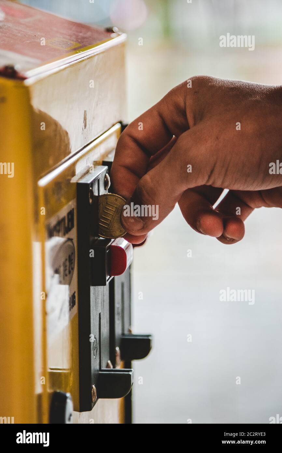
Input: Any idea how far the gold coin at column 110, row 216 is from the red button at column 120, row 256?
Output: 2 cm
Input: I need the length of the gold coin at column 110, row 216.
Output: 2 cm
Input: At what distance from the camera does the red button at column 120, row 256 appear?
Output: 38 cm
